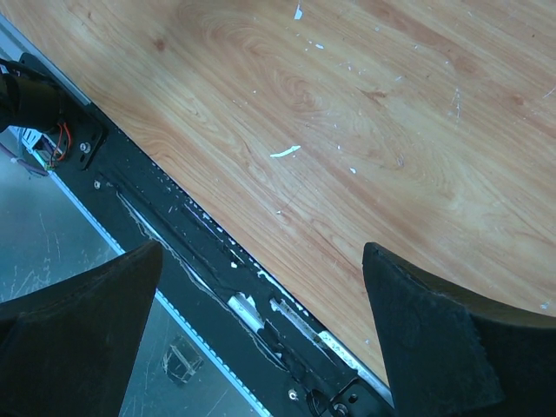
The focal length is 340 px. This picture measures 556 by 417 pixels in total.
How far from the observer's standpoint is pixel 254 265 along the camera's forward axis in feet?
1.202

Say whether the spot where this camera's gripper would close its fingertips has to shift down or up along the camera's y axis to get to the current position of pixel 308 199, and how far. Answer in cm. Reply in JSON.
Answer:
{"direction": "up", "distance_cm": 2.6}

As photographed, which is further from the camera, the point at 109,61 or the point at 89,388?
the point at 109,61

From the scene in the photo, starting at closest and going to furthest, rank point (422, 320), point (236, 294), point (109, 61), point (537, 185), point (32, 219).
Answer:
point (422, 320) → point (537, 185) → point (236, 294) → point (109, 61) → point (32, 219)

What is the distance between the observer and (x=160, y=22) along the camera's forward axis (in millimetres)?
399

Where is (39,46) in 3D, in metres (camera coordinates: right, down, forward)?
(-0.341, -0.231, 0.484)

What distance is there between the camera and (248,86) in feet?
1.179

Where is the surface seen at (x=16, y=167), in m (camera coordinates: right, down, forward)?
(-0.400, -0.060, 0.516)

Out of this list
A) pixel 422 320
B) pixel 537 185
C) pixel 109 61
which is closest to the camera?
pixel 422 320

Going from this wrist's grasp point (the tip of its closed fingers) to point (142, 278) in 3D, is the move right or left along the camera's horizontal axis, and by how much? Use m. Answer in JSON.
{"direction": "left", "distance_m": 0.044}

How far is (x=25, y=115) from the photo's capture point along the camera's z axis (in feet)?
1.343

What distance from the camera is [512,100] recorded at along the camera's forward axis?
269 millimetres

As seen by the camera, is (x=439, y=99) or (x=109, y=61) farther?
(x=109, y=61)

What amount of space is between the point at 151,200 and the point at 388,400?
337mm

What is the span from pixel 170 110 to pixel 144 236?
0.515ft

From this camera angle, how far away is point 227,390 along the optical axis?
385 mm

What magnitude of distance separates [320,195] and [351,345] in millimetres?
149

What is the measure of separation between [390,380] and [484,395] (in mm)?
54

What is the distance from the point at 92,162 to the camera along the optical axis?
449 millimetres

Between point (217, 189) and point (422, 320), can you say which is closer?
point (422, 320)

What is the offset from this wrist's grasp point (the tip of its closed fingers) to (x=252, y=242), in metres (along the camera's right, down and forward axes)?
(-0.018, 0.020, 0.217)

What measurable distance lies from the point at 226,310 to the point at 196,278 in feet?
0.168

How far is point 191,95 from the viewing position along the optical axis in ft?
1.270

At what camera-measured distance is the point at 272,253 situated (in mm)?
357

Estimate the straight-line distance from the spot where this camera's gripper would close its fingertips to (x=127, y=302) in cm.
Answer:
5.8

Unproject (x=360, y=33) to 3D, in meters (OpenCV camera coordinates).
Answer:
(0.079, -0.161, 0.312)

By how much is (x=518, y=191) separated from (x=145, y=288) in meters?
0.287
